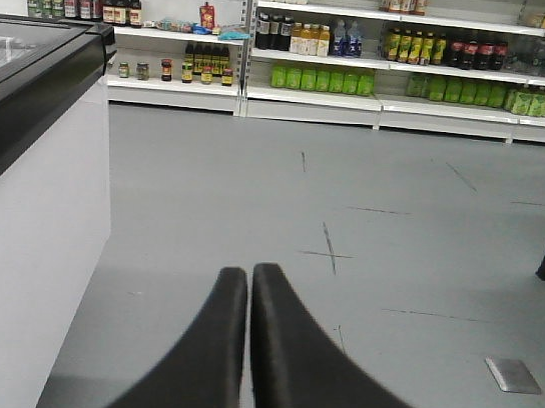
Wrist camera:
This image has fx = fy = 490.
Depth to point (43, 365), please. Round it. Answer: That's 79 cm.
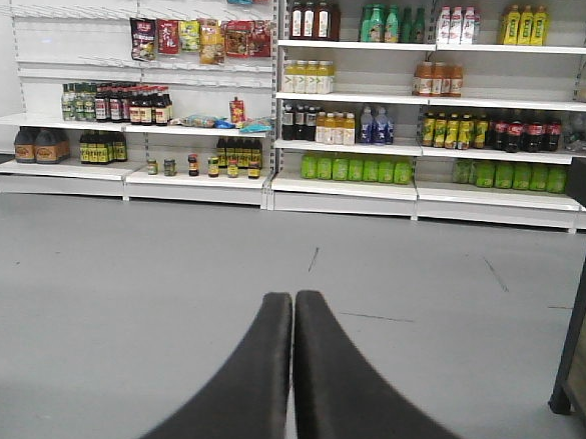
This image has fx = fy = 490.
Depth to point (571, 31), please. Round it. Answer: That's 283 cm.
